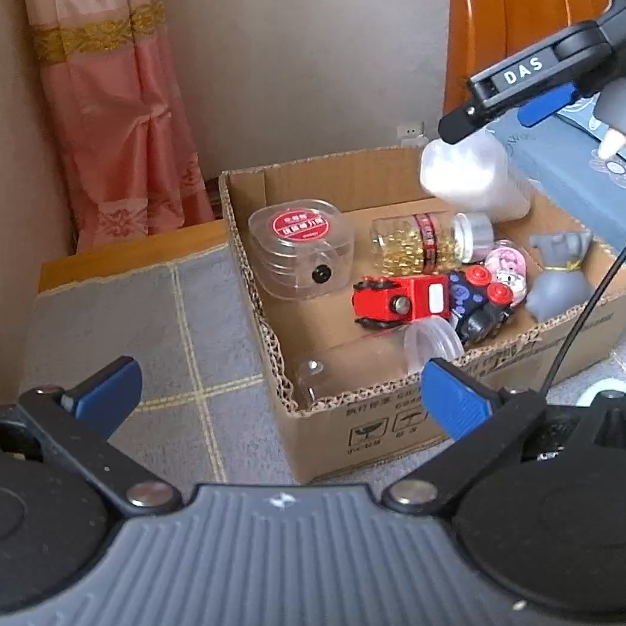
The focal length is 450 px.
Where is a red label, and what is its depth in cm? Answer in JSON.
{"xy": [301, 224], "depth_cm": 33.7}
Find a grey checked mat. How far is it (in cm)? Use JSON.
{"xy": [167, 334], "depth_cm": 32.6}
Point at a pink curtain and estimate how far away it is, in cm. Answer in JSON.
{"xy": [107, 63], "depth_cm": 59.6}
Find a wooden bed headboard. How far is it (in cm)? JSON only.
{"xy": [528, 15], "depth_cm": 89.0}
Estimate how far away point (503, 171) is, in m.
0.301
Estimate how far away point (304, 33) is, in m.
0.976
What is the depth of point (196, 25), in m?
0.897
